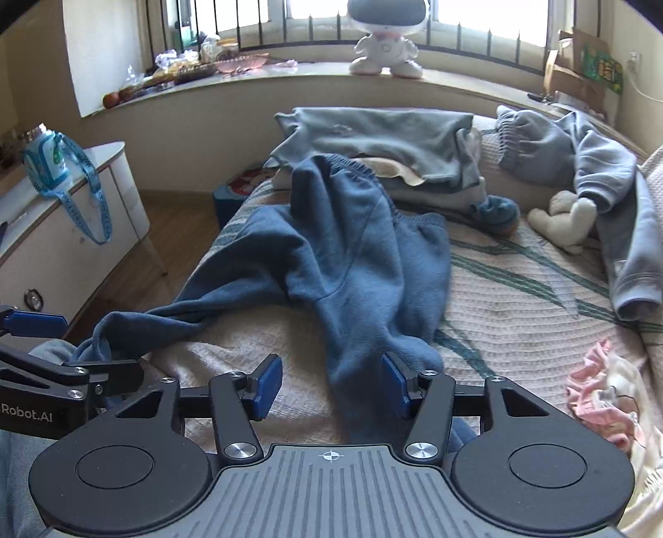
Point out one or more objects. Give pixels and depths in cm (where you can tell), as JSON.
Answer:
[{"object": "grey-blue hoodie", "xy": [601, 190]}, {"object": "pink garment", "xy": [601, 397]}, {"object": "white soft toy", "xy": [564, 219], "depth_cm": 33.0}, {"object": "folded pale blue garment", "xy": [373, 137], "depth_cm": 42.6}, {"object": "white cabinet", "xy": [62, 240]}]

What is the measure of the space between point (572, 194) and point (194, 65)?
4.776ft

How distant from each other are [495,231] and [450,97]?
0.503 m

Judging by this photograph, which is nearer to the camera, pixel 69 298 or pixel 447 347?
pixel 447 347

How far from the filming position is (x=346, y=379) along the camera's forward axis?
0.209m

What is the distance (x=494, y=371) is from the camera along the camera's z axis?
236 millimetres

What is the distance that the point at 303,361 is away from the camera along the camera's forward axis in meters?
0.242

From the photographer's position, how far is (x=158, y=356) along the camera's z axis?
0.231 meters

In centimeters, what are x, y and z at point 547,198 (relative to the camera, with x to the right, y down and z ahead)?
(33.9, -14.0, 39.1)

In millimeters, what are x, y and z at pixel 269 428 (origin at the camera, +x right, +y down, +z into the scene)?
(-45, 101, 200)

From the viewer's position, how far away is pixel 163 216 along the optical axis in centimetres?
114.5

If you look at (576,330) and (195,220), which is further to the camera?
(195,220)

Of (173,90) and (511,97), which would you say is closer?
(511,97)

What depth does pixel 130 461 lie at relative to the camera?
0.151ft

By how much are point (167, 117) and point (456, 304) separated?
3.783ft

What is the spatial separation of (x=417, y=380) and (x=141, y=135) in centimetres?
136.6

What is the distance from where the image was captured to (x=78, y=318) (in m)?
0.532

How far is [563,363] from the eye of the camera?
234mm
